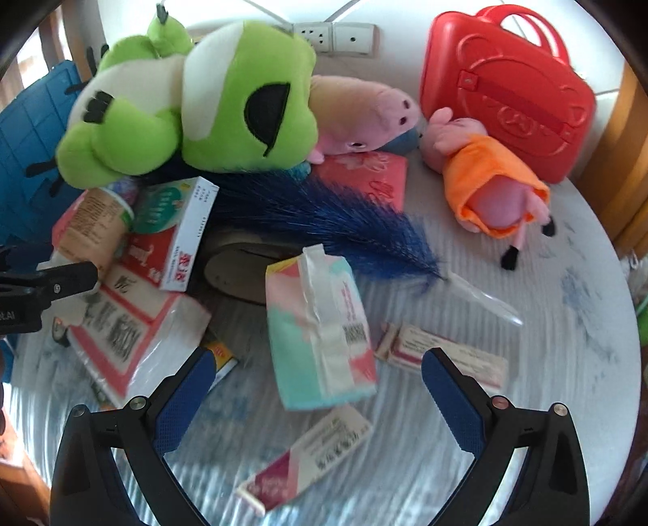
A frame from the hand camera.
> Where in the image can you see a blue feather?
(336,227)
> I'm checking: the pastel tissue packet further than 200 millimetres from the camera?
no
> Where in the image can you see a small red-and-white box?
(308,457)
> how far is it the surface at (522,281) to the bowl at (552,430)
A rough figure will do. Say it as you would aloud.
bowl not found
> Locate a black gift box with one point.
not in the image
> Is a flat box visible?
yes
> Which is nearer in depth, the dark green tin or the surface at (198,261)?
can't see any dark green tin
> Let me know the depth of the surface at (197,329). A rough figure will do. Say it as you would aloud.
one hundred fifty-seven millimetres
